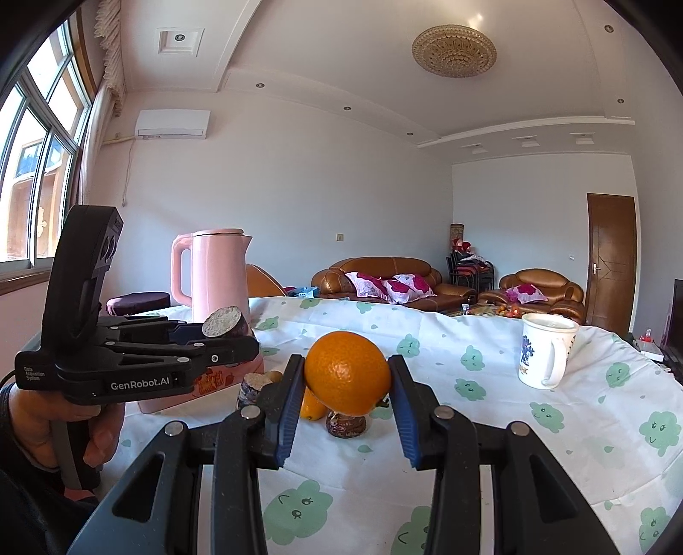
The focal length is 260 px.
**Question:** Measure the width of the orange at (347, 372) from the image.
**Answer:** Somewhere near 1.5 inches.

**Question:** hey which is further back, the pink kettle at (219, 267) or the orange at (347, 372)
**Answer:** The pink kettle is deeper.

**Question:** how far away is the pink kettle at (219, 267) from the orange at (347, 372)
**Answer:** It comes to 19.4 inches.

